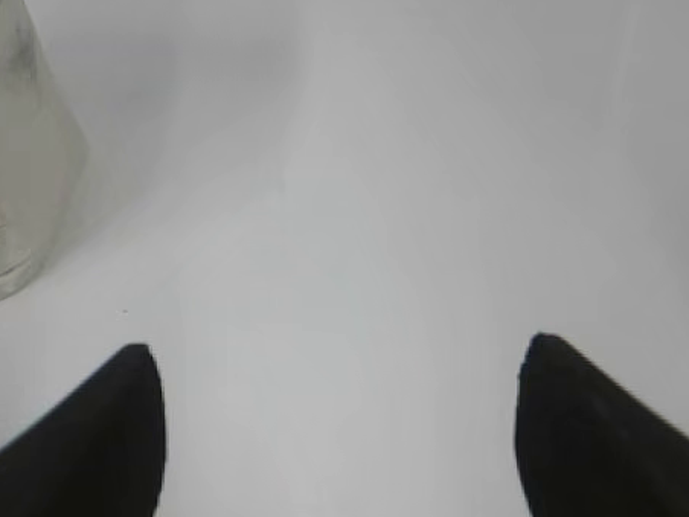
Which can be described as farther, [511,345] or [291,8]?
[291,8]

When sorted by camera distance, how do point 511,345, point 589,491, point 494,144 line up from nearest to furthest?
point 589,491 < point 511,345 < point 494,144

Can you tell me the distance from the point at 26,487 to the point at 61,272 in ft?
1.049

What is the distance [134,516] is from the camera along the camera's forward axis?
106mm

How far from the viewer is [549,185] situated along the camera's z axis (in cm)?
40.0

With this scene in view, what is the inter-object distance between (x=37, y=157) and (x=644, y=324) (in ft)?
0.970

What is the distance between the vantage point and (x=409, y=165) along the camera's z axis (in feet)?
1.354

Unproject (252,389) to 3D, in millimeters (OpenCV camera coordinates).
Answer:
(-41, 59, 337)

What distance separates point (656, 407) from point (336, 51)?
284 mm

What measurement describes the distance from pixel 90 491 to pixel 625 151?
38.1cm

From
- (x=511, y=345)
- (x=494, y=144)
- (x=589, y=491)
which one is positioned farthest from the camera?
(x=494, y=144)

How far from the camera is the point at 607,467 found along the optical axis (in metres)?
0.087

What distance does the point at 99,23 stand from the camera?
19.69 inches

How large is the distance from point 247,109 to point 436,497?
0.828 ft

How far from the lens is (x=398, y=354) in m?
0.344

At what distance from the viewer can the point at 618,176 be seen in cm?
40.2

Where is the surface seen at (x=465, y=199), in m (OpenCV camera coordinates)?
(0.065, -0.032, 0.397)

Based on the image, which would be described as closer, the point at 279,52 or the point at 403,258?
the point at 403,258

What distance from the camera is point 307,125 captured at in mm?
435

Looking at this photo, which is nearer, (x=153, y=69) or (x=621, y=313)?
(x=621, y=313)

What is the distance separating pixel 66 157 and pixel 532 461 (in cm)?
34.1

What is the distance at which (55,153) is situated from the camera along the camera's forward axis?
0.380 metres

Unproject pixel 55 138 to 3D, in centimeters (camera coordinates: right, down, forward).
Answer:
(-14.5, -6.1, 37.9)
